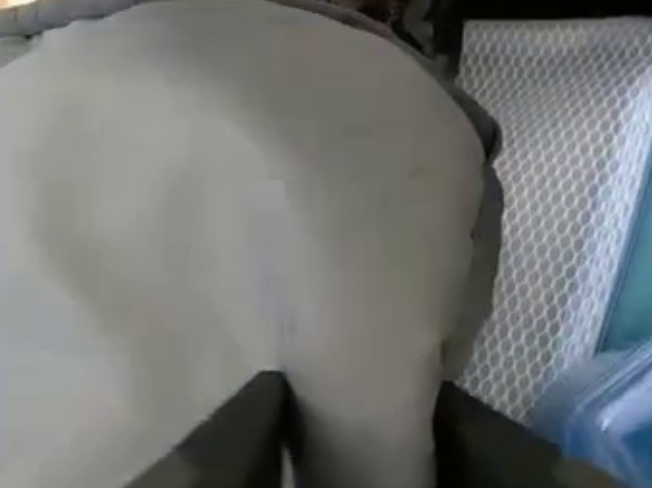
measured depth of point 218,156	13.8 centimeters
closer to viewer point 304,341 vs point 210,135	point 304,341
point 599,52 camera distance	18.9 centimeters
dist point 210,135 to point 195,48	2.8 centimeters
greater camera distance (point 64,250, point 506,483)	point 64,250
